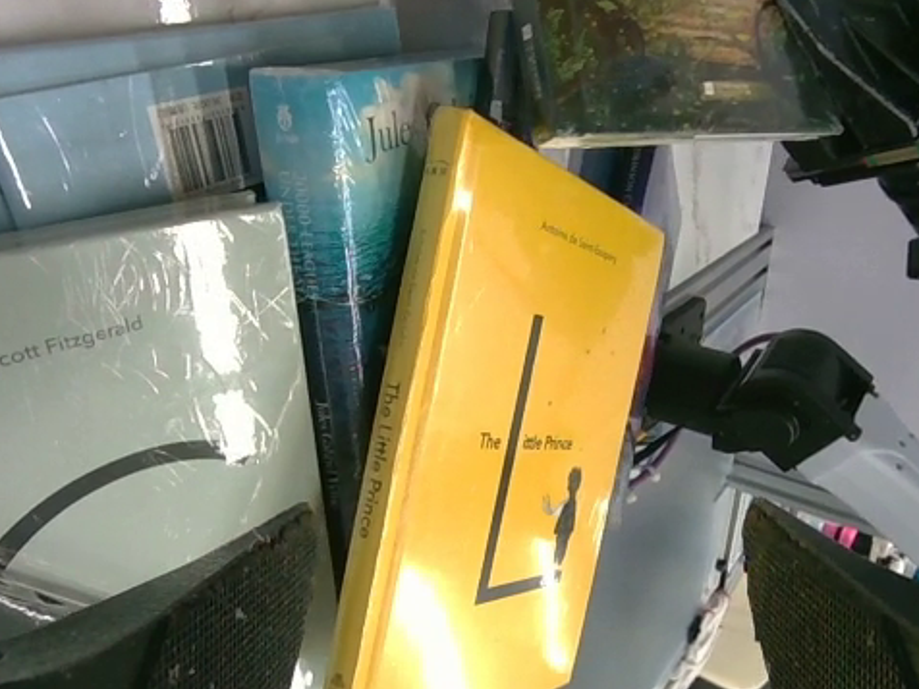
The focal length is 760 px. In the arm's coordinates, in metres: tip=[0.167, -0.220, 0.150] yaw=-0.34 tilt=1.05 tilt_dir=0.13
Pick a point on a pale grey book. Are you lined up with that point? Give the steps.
Pale grey book: at (80, 412)
Where the gripper would land if it went straight down: (188, 387)
Gap right in the image ~ -0.027 m
Gap up in the image ~ 0.003 m
Image right, in the arm's axes = (cos(yaw), sin(yaw)) = (cos(-0.34), sin(-0.34)) = (0.943, -0.333)
Image up, in the arm's axes = (-sin(yaw), cos(yaw)) = (0.333, 0.943)
Move = gap right * image right + gap up * image up = -0.027 * (0.943, -0.333) + 0.003 * (0.333, 0.943) = (-0.024, 0.012) m
New position = tip + move = (0.167, -0.220) + (-0.024, 0.012) = (0.143, -0.208) m
Distance to move = sqrt((-0.024)**2 + 0.012**2) = 0.027 m
Lined up (within 0.02 m)? 0.027 >= 0.02, so no
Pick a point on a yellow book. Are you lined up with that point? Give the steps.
Yellow book: at (485, 450)
Where the gripper would land if it went straight down: (188, 387)
Gap right in the image ~ 0.079 m
Gap up in the image ~ -0.046 m
Image right, in the arm's axes = (cos(yaw), sin(yaw)) = (cos(-0.34), sin(-0.34)) = (0.943, -0.333)
Image up, in the arm's axes = (-sin(yaw), cos(yaw)) = (0.333, 0.943)
Move = gap right * image right + gap up * image up = 0.079 * (0.943, -0.333) + (-0.046) * (0.333, 0.943) = (0.059, -0.070) m
New position = tip + move = (0.167, -0.220) + (0.059, -0.070) = (0.226, -0.290) m
Distance to move = sqrt(0.059**2 + (-0.070)**2) = 0.092 m
Lined up (within 0.02 m)? 0.092 >= 0.02, so no
